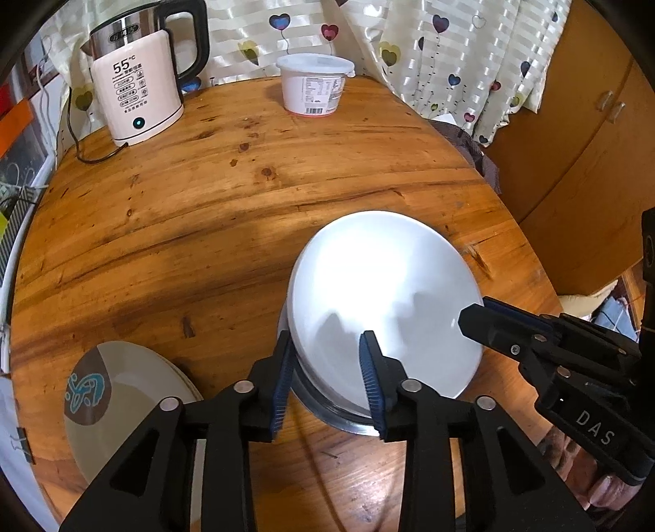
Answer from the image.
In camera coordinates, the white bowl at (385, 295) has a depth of 163 millimetres.
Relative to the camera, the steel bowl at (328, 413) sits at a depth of 126 millimetres.
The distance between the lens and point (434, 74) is 556 millimetres.
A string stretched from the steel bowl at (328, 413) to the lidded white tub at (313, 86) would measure 377 millimetres.
